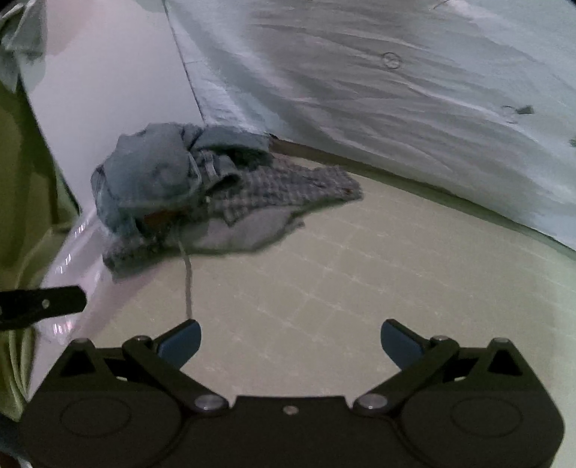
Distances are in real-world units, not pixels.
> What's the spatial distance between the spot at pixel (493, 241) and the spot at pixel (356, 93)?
approx 12.0 in
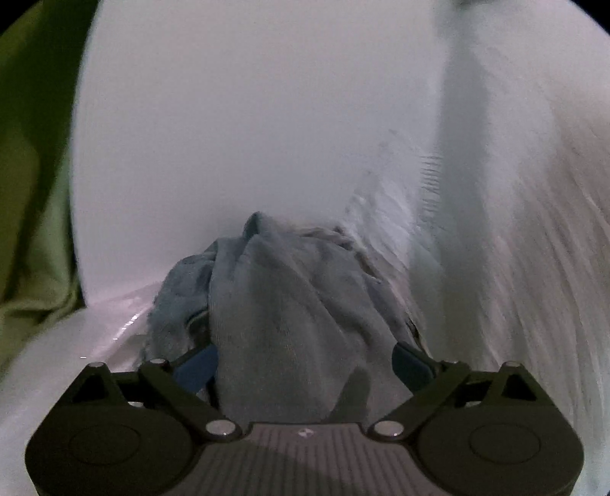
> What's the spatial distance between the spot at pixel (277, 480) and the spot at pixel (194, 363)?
approx 2.9 in
